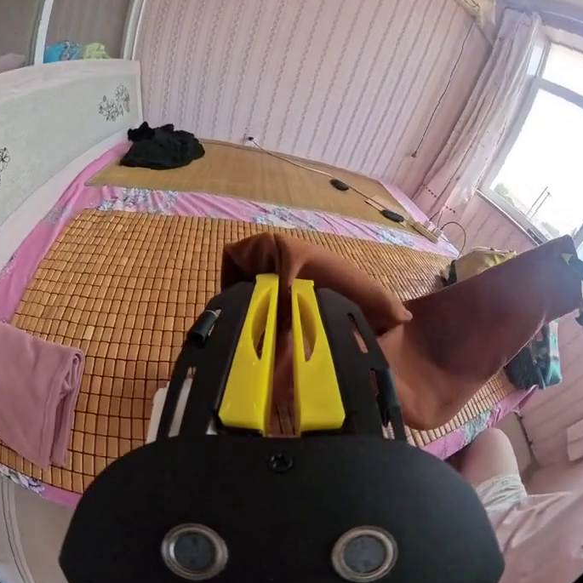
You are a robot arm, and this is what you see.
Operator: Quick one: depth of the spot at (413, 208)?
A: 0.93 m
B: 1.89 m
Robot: B
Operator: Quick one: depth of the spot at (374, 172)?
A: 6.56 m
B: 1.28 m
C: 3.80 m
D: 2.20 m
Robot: D
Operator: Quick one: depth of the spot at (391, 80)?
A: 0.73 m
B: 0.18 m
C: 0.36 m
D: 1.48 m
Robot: D
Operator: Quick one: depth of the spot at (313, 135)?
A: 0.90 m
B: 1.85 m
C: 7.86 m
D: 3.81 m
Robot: B
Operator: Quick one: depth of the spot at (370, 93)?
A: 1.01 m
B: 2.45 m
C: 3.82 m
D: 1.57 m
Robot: D
